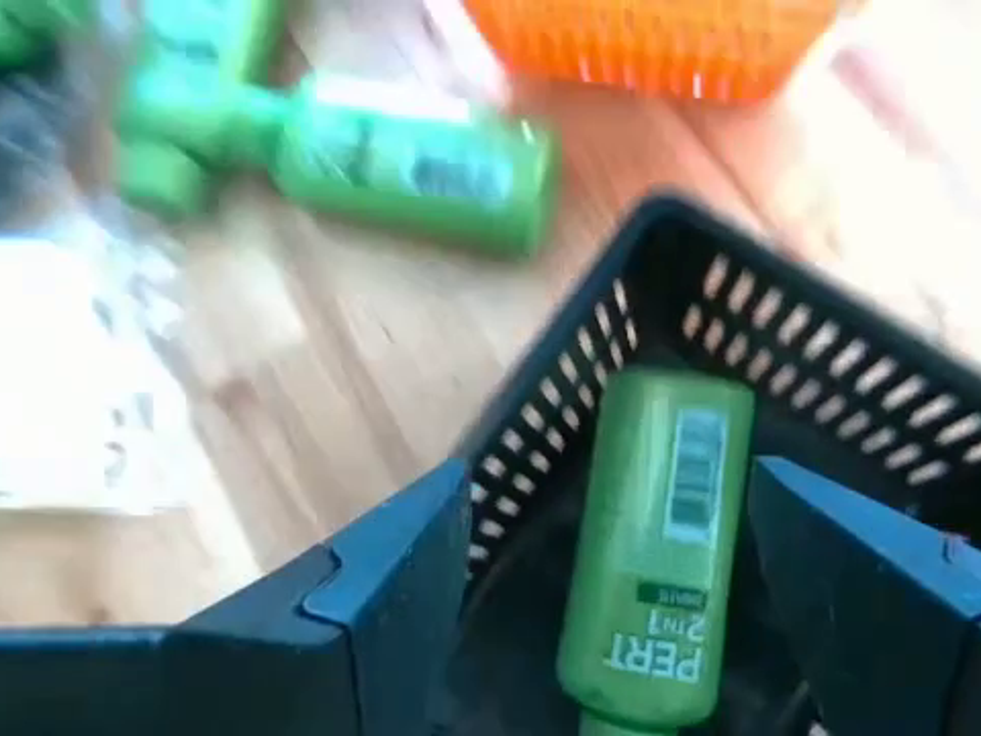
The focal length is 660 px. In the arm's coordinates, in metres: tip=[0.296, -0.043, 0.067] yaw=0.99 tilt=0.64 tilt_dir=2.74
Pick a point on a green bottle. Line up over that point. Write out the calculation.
Green bottle: at (652, 553)
Where the gripper would land: (630, 495)
Gap right in the picture ≈ 0.005 m
Gap up in the picture ≈ -0.013 m
Picture right, in the arm's axes = (cos(yaw), sin(yaw)) = (cos(0.99), sin(0.99)) = (0.549, 0.836)
Picture up, in the arm's axes = (-sin(yaw), cos(yaw)) = (-0.836, 0.549)
Move = gap right × picture right + gap up × picture up = 0.005 × (0.549, 0.836) + (-0.013) × (-0.836, 0.549) = (0.014, -0.003) m
Goal = tip + move = (0.296, -0.043) + (0.014, -0.003) = (0.310, -0.046) m
Length of the move = √(0.014² + (-0.003)²) = 0.014 m
Already lined up (within 0.02 m)? 0.014 < 0.02, so yes
